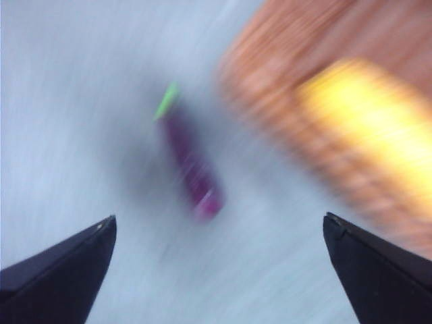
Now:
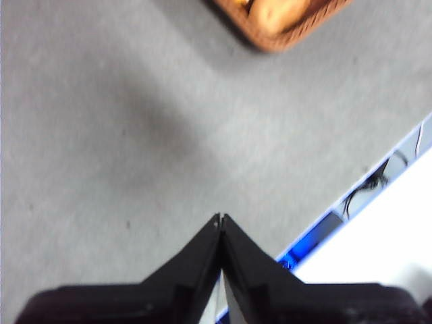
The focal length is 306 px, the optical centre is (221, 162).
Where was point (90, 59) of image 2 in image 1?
[130, 153]
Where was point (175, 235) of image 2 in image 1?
out of view
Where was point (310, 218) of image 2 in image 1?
out of view
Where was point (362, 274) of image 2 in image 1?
out of view
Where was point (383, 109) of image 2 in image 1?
out of view
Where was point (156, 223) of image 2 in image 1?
out of view
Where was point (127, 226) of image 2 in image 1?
out of view
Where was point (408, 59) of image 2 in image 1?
out of view
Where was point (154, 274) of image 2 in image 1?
on the gripper
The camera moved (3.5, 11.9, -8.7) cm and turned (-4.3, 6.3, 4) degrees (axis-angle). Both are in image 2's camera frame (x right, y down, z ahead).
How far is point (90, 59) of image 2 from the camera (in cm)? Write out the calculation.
Match in image 1: (130, 153)
Lens distortion: small
Corrected for the turn = (130, 153) rotated by (4.3, -6.3, -4) degrees = (90, 137)
Shift in y = 137 − 59 = 78 px
Pixels from centre = 137 − 162 = -25 px
Depth = (focal length × move down − pixels from centre × move ahead) / shift = (306 × 11.9 − (-25) × (-8.7)) / 78 = (3641.4 − 217.5) / 78 = 3423.9 / 78 = 43.9 cm
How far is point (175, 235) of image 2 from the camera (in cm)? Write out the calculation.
Match in image 1: out of view, so can't triangulate
Depth by eye ≈ 38.8 cm
